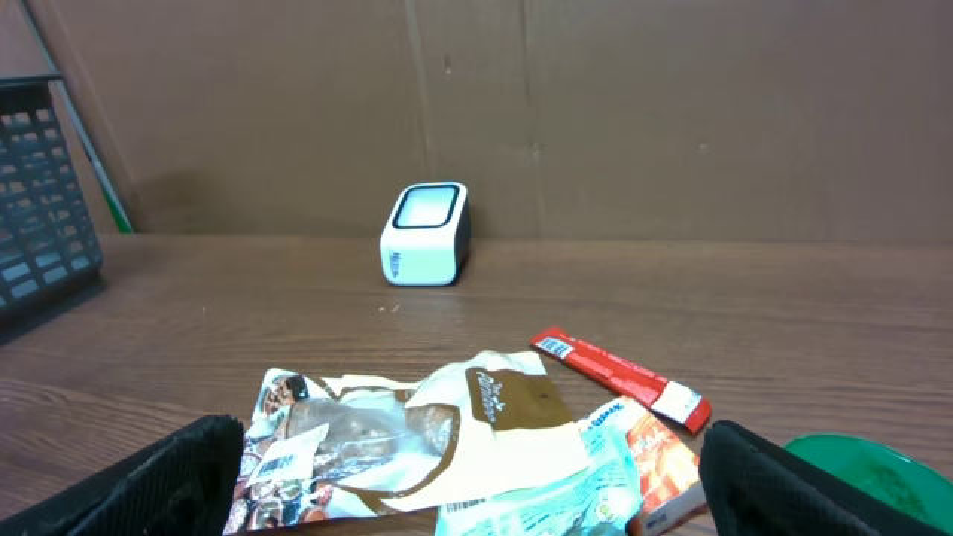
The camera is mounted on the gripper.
How far forward along the gripper's axis does the barcode @ (551, 344) sit relative to the gripper's fingertips in mm? Digits only. Answer: 285
How do I get my jaws over to the teal packet @ (587, 505)? Need all three directions. Report lengths in mm. Digits only. Count right and up and forward as positive. Answer: [57, -138, 98]
Estimate the distance from the fingertips to the long red stick packet @ (660, 393). Report lengths in mm. Digits only. Answer: 288
is the gripper right of the barcode @ (551, 344) Answer: No
